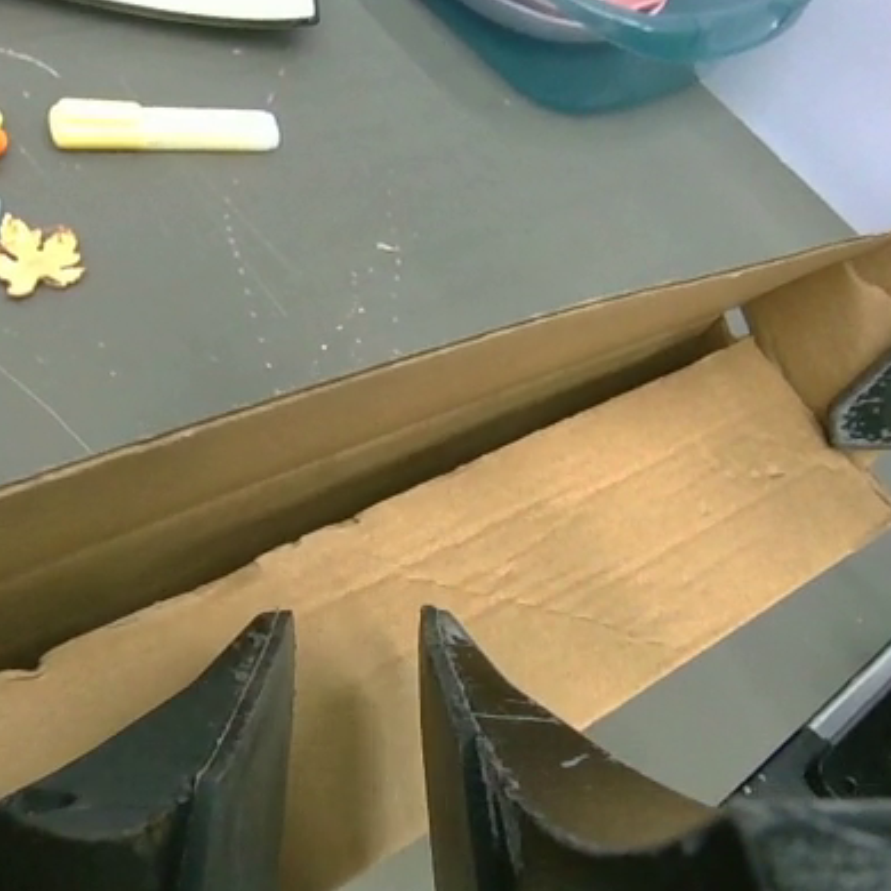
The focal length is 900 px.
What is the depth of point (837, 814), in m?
0.033
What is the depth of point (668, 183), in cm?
56.8
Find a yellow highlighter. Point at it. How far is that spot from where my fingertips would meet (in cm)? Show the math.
Where the fingertips would meet: pixel (353, 633), depth ~ 14.9 cm
Yellow highlighter: pixel (85, 122), depth ~ 44.6 cm
Forward = object depth - fingertip depth = 44.6 - 14.9 = 29.7 cm
Right of the fingertips ~ -13.3 cm
Down from the fingertips ~ -21.8 cm
Distance = sqrt(forward**2 + right**2 + down**2) = sqrt(29.7**2 + (-13.3)**2 + (-21.8)**2) = 39.2 cm
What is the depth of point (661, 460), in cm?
20.7
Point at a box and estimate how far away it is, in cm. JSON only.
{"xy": [601, 480], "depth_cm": 20.0}
